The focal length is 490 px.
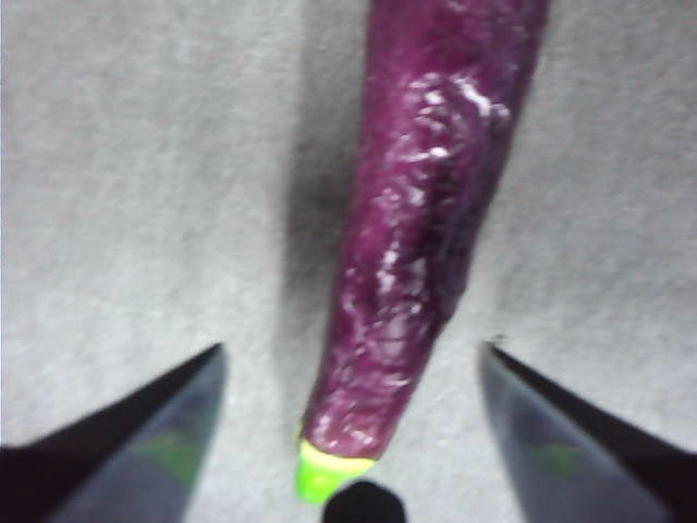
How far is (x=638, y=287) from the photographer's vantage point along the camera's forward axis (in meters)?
0.149

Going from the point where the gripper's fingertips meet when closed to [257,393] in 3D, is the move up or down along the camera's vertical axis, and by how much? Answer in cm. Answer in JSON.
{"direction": "down", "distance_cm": 1.9}

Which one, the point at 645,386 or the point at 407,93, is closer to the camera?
the point at 407,93

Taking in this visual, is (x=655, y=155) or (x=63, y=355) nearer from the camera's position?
(x=655, y=155)

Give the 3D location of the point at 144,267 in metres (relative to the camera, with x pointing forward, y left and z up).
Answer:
(0.161, 0.069, -0.002)

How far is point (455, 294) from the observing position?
132 mm

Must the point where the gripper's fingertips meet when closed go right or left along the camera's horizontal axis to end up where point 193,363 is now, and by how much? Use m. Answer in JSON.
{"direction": "left", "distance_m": 0.038}

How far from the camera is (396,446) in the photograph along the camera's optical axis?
0.166 m

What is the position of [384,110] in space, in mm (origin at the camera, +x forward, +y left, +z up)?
(119, -7, 36)

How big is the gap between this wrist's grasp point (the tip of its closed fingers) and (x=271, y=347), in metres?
0.040

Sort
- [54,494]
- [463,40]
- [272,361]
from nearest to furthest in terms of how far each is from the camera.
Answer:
[54,494]
[463,40]
[272,361]

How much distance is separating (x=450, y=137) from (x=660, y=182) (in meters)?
0.073

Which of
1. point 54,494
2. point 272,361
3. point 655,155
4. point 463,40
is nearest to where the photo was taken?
point 54,494

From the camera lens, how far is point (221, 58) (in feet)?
0.481

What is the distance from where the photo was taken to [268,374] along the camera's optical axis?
16.4 centimetres

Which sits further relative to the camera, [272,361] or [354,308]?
[272,361]

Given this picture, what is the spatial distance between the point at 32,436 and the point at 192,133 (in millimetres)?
123

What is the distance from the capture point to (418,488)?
0.551 feet

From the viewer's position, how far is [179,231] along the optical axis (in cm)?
15.7

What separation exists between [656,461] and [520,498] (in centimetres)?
4.6

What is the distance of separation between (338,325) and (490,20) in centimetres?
8.2

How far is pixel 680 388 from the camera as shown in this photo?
154mm

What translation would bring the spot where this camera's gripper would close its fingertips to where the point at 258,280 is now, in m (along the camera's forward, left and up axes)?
(0.025, 0.032, 0.019)

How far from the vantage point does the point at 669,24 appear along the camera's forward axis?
0.135m

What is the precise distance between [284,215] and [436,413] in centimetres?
8.1

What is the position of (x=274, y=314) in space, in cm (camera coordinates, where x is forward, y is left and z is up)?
(16.0, 2.7, -1.8)

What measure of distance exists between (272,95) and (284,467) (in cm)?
12.3
